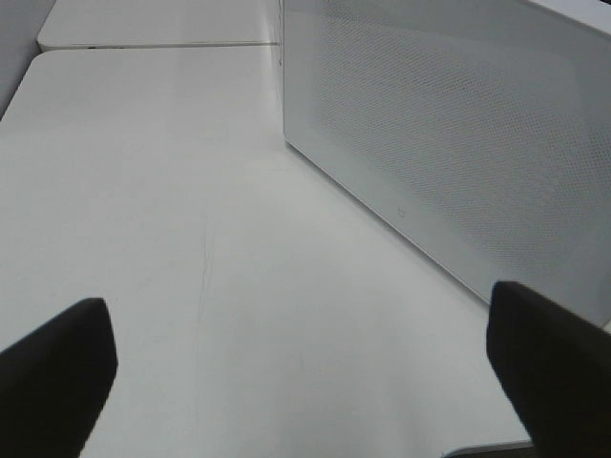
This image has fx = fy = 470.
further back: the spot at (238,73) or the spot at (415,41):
The spot at (238,73)
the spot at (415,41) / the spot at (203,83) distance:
38 centimetres
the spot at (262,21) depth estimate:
77 centimetres
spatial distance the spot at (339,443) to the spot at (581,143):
26 centimetres
